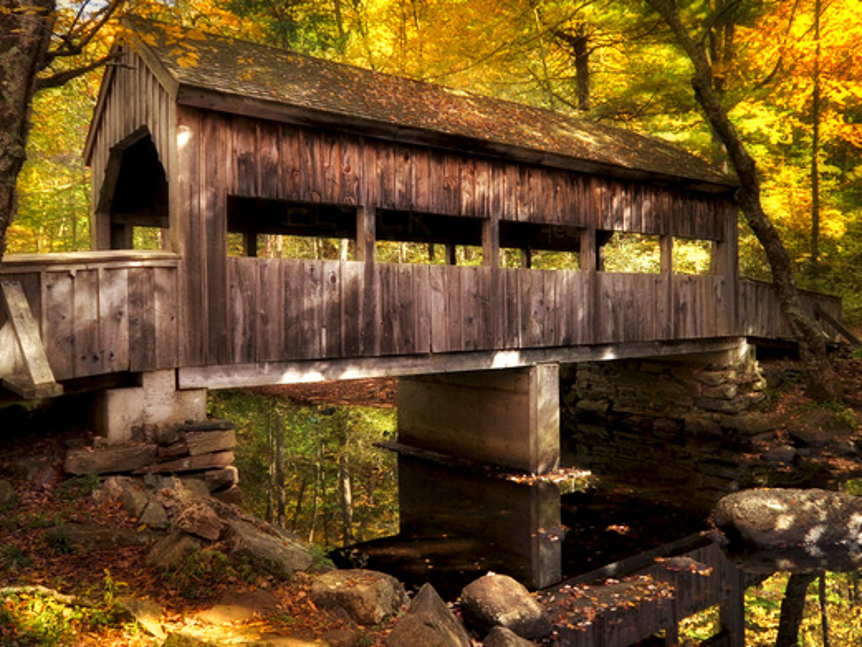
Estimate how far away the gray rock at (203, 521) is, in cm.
509.8
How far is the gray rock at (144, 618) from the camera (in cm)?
408.6
